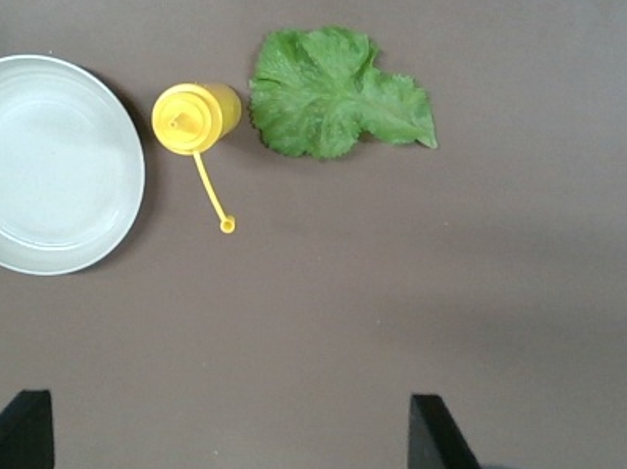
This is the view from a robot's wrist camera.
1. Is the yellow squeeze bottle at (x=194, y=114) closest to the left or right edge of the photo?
left
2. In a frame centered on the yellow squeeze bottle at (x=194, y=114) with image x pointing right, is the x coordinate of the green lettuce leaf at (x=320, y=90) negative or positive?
positive
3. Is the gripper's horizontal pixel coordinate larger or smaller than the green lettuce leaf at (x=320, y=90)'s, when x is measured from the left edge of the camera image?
smaller
